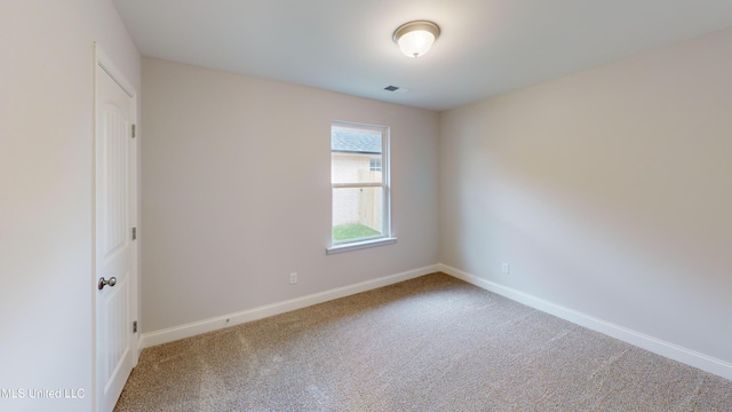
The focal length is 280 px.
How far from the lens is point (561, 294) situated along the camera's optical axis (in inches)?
116

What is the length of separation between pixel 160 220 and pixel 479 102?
3813mm

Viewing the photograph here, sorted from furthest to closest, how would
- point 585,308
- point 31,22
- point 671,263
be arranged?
point 585,308
point 671,263
point 31,22

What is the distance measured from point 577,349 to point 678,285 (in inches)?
36.6

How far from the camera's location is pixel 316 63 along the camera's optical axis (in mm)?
2508

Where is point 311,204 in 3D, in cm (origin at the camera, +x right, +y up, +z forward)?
(-62, 2, 320)

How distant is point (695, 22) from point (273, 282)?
13.0ft

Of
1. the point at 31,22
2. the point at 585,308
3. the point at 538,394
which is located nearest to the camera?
the point at 31,22

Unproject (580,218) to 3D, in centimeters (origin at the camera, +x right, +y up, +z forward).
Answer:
(213, -12, 277)

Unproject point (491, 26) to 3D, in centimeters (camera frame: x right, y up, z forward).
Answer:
(87, 125, 194)

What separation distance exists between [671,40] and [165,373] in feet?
15.0

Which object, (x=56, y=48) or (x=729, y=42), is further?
(x=729, y=42)

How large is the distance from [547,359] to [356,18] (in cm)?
293

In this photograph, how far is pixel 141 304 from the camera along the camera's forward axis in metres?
2.36

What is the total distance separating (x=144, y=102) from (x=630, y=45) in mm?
3956

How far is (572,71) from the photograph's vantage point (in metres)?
2.71

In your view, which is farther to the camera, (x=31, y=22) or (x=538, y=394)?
(x=538, y=394)

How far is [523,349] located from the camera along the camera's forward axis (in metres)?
2.37

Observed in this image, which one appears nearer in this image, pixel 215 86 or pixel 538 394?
pixel 538 394

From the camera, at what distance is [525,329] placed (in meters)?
2.70

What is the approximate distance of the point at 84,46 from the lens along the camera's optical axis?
131 centimetres

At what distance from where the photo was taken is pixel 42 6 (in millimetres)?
984

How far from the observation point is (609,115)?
2.54 meters
